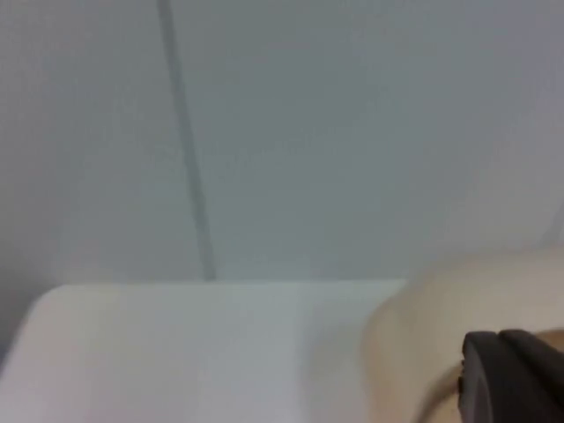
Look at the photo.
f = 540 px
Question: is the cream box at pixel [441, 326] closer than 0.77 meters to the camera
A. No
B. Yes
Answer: B.

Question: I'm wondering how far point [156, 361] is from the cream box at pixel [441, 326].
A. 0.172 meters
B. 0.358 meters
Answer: B.

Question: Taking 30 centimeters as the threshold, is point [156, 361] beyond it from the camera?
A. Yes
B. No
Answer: A.

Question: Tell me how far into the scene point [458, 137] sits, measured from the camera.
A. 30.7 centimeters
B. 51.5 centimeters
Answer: B.

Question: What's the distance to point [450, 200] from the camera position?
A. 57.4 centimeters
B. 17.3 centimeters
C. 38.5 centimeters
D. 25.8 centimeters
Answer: A.

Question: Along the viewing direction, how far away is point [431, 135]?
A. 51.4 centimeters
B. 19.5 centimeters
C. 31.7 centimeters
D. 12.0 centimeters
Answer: A.

